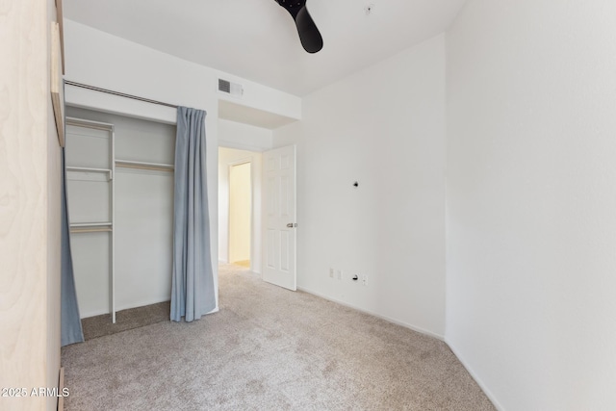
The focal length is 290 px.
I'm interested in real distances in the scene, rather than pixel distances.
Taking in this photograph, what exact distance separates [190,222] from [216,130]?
1.09 m

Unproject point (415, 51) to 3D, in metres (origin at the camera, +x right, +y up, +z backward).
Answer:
(1.05, 1.51, -2.80)

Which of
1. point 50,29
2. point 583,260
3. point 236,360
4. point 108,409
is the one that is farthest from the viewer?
point 236,360

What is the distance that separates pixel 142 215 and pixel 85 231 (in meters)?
0.60

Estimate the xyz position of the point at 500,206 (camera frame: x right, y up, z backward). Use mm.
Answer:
(1158, -6, -1715)

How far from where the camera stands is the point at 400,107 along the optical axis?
293 centimetres

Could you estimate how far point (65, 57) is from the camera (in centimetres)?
244

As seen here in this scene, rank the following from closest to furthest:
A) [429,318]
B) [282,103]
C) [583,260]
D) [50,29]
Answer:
[50,29] < [583,260] < [429,318] < [282,103]

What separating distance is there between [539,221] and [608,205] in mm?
386

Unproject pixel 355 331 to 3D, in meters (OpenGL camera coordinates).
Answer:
(0.46, -1.21, -2.74)

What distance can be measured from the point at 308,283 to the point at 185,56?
3.12m

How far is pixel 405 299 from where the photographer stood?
2875 mm

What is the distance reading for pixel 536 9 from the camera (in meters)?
1.39

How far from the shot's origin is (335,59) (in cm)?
305

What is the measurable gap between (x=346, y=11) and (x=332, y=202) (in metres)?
2.05

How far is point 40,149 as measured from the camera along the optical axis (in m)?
0.68

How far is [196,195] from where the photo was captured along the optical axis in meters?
3.04

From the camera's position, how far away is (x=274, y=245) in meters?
4.38

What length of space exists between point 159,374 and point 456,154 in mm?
2832

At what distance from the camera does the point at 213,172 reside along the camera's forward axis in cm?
325

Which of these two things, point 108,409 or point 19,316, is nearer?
point 19,316

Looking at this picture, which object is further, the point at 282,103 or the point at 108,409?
the point at 282,103

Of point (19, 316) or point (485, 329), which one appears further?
point (485, 329)
